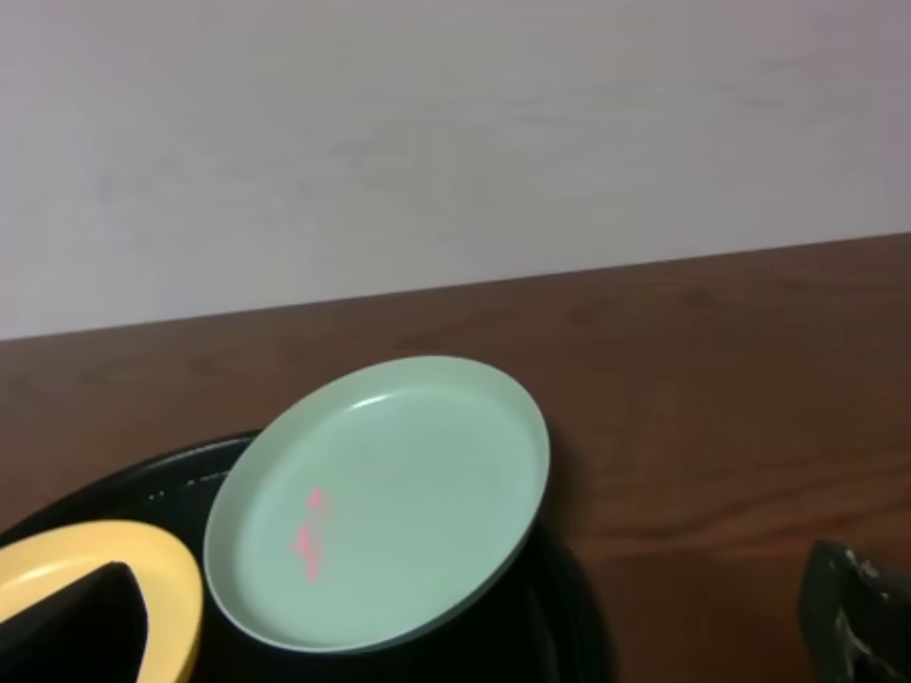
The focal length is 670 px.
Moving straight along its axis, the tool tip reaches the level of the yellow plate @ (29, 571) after 20.5cm.
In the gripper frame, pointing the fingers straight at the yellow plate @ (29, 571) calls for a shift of 23.1cm left and 17.9cm down.
